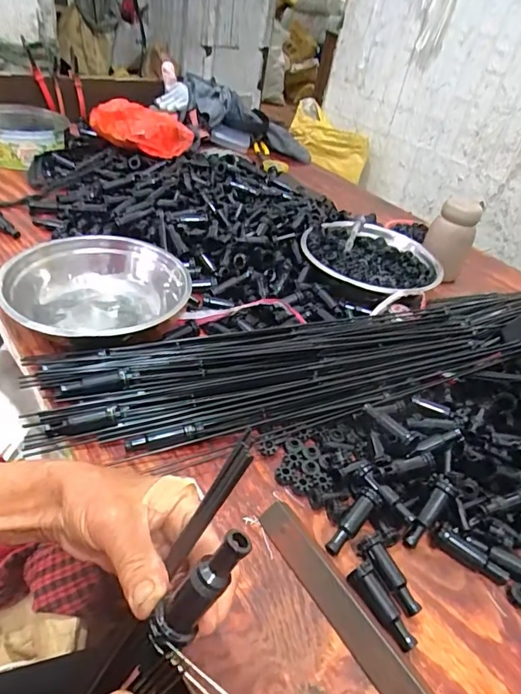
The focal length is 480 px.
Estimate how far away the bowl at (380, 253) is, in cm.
81.5
